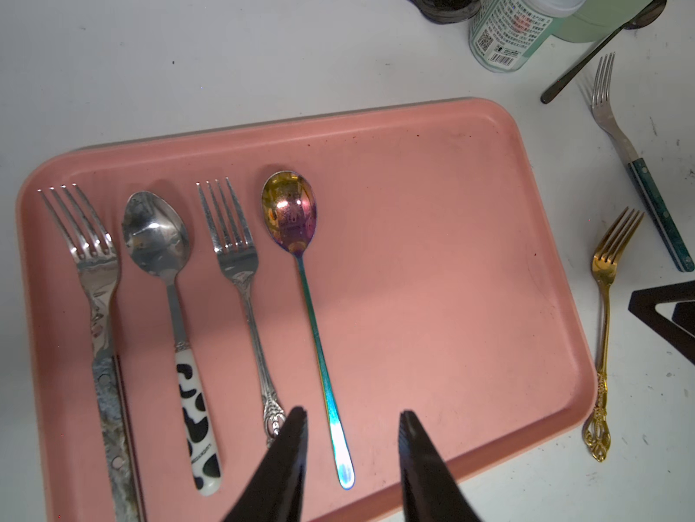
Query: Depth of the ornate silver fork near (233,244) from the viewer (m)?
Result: About 0.215 m
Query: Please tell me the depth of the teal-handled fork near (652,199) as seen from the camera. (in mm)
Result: About 282 mm
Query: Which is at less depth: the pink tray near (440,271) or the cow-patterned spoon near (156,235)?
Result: The cow-patterned spoon
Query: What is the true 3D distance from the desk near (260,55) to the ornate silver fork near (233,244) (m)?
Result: About 0.154 m
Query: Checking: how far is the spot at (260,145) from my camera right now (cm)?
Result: About 23.0 cm
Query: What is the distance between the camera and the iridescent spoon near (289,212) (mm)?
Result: About 205 mm
